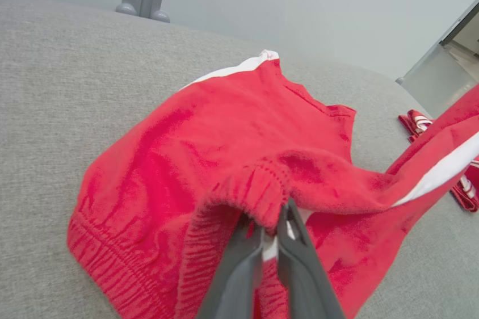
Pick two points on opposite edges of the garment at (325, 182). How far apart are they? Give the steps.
True size ≈ 25.9 cm
Opposite edges: (68, 226), (474, 157)
Apparent size = √((474 - 68)² + (226 - 157)²) = 412 px
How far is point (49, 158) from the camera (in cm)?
16.4
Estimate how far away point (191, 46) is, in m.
0.312
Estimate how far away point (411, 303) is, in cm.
24.5
